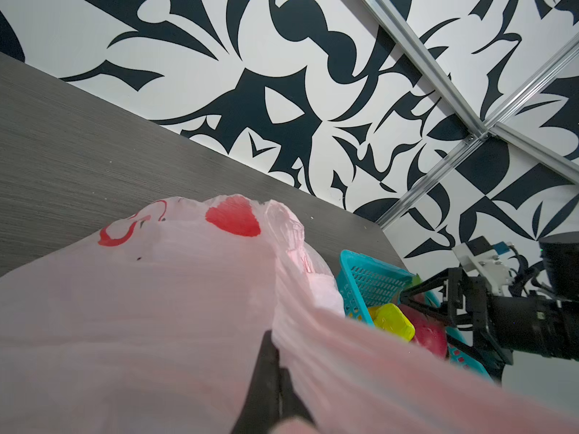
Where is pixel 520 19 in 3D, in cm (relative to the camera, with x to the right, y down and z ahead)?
(55.2, -44.5, 59.1)

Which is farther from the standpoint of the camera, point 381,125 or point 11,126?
point 381,125

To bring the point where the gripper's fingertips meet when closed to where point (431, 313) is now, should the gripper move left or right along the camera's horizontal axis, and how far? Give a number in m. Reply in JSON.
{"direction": "right", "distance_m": 0.190}

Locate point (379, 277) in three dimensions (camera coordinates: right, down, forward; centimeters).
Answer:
(15.8, 9.9, 44.5)

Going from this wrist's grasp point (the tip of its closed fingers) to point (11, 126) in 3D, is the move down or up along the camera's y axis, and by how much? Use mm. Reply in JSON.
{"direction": "up", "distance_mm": 153}

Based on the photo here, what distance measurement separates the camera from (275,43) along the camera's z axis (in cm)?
48.2

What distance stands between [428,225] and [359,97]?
19.38 inches

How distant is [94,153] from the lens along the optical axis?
33.6 centimetres

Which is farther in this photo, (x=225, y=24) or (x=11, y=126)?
(x=225, y=24)

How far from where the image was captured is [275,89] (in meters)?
0.541

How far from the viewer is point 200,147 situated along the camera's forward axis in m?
0.520

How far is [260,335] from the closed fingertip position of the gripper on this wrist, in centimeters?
10.3

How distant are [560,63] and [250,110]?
850 millimetres

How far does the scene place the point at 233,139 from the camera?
0.585 metres

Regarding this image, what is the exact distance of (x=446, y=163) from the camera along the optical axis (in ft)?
2.775

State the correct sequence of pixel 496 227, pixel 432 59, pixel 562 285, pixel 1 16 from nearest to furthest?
pixel 562 285 → pixel 1 16 → pixel 432 59 → pixel 496 227

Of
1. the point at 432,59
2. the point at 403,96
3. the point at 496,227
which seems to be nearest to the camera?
the point at 432,59

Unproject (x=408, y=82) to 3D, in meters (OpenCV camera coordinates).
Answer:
(0.303, -0.323, 0.624)

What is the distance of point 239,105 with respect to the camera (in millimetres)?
538

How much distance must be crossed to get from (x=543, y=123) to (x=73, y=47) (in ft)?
3.650

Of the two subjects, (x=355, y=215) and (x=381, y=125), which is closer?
(x=381, y=125)

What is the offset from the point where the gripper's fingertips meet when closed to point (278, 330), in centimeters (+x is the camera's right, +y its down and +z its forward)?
(0.1, -0.2, 0.9)

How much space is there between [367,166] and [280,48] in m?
0.431

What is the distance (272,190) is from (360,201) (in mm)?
404

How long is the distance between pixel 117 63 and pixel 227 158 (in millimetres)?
259

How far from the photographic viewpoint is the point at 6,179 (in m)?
0.243

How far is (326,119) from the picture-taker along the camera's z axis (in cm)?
62.8
